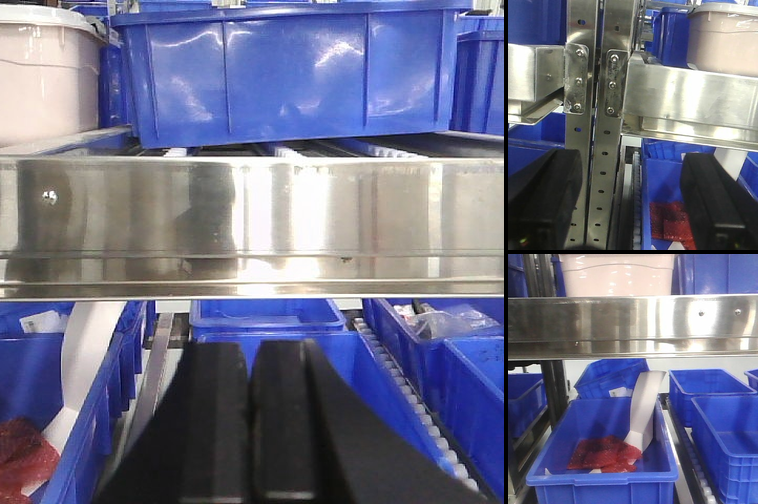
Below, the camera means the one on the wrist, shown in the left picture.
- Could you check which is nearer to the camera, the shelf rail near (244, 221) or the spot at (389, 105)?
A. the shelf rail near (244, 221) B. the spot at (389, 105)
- A.
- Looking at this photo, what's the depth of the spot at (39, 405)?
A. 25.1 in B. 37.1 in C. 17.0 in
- B.
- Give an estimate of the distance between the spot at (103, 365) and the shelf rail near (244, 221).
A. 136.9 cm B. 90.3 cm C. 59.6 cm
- C.
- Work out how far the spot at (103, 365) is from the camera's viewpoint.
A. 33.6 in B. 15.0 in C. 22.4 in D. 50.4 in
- A.
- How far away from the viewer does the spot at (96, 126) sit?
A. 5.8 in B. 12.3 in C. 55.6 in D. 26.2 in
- D.
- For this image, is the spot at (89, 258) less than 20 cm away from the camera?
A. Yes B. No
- B.
